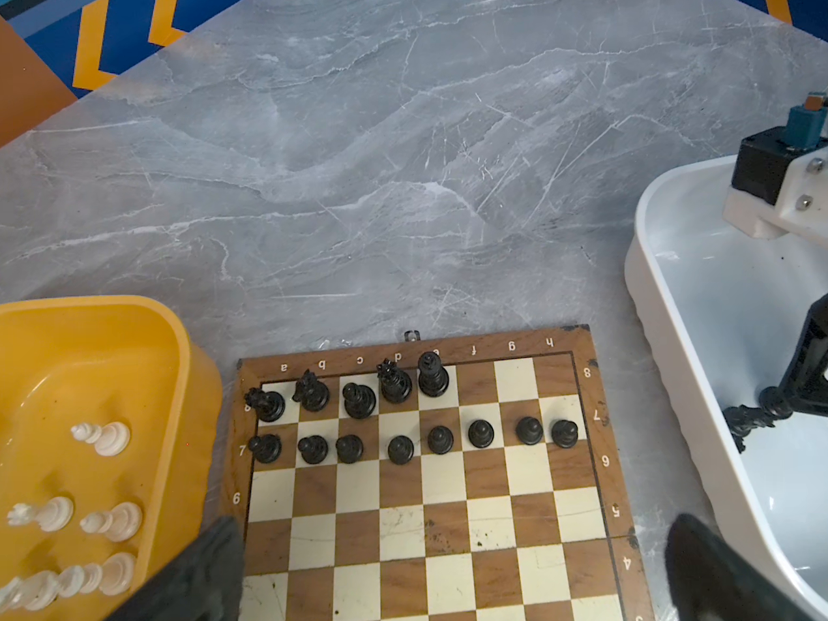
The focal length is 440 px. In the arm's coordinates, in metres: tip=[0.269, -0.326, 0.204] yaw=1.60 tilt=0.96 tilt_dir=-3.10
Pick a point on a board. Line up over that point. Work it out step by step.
Board: at (422, 552)
Going straight down, the gripper lands at: (460, 543)
Gap right in the image ≈ -0.021 m
Gap up in the image ≈ -0.003 m
Image right, in the arm's axes = (cos(yaw), sin(yaw)) = (cos(1.60), sin(1.60)) = (-0.029, 1.000)
Image up, in the arm's axes = (-sin(yaw), cos(yaw)) = (-1.000, -0.029)
Move = gap right · image right + gap up · image up = -0.021 · (-0.029, 1.000) + (-0.003) · (-1.000, -0.029) = (0.004, -0.021) m
Target = tip + move = (0.269, -0.326) + (0.004, -0.021) = (0.273, -0.347) m
Distance to move = √(0.004² + (-0.021)²) = 0.021 m
Lined up already (within 0.02 m)? 0.021 ≥ 0.02, so no
